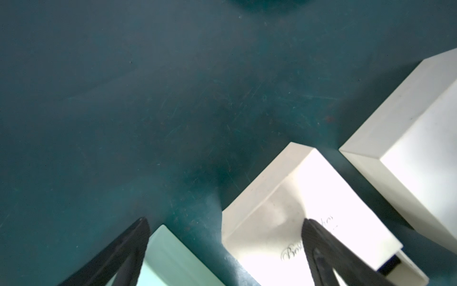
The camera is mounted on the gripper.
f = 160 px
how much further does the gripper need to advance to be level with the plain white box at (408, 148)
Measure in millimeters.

About 16 millimeters along the axis.

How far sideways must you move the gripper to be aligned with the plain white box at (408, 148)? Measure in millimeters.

103 millimeters to the right, approximately.

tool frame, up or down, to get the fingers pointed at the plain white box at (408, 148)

Move the gripper up.

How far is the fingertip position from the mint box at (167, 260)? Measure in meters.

About 0.048 meters from the mint box at (167, 260).

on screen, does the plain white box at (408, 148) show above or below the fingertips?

The plain white box at (408, 148) appears above the fingertips in the image.

